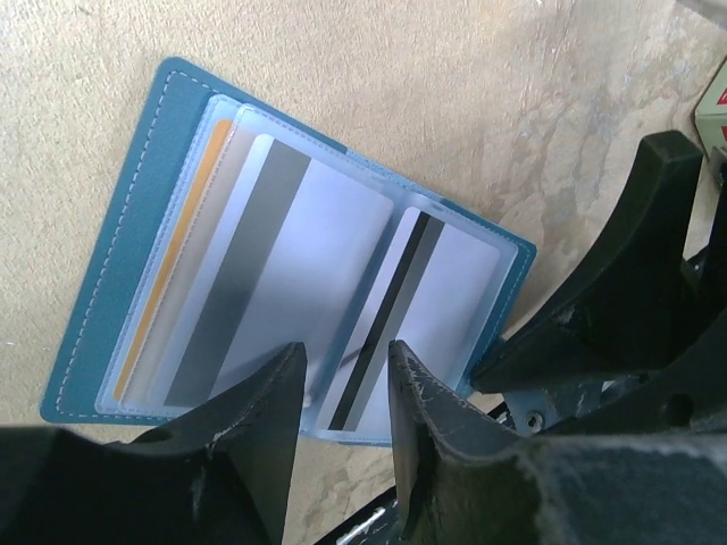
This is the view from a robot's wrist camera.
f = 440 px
depth to the spot at <462, 33> (m) = 0.156
distance from camera to the spot at <576, 157> (m) = 0.206
dist the spot at <517, 369> to the spot at <576, 157> (m) = 0.103
